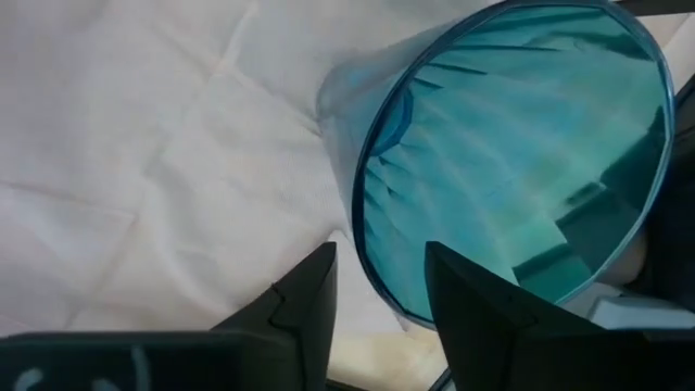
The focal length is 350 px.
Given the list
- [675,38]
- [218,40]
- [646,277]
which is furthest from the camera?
[646,277]

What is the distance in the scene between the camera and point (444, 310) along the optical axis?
0.088 m

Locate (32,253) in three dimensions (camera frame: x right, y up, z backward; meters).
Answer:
(-0.183, -0.032, -0.200)

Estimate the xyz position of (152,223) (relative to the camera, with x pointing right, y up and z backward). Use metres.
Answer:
(-0.120, -0.015, -0.212)

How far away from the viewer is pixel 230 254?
24.0 centimetres

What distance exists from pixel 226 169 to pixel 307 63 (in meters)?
0.082

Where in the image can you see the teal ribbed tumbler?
[510,163]

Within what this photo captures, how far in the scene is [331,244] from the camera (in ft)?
0.345

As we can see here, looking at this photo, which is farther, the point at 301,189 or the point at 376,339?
the point at 376,339

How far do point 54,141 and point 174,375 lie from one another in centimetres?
20.1

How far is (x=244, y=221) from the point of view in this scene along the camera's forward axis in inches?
9.28

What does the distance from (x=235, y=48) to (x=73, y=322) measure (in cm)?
19.5

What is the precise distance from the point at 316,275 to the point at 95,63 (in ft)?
0.589

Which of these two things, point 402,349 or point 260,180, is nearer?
point 260,180

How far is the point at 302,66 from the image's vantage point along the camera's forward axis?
0.210 m

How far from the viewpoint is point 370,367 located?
320 millimetres

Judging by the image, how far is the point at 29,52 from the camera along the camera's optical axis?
163mm

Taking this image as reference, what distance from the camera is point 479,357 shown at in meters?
0.071
